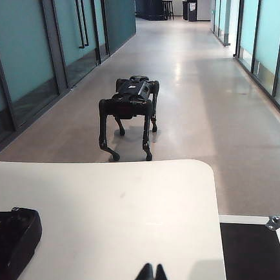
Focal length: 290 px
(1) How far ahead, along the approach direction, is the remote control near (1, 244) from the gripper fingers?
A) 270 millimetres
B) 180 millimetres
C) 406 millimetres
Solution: B) 180 millimetres
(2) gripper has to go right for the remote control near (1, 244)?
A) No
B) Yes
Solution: A) No
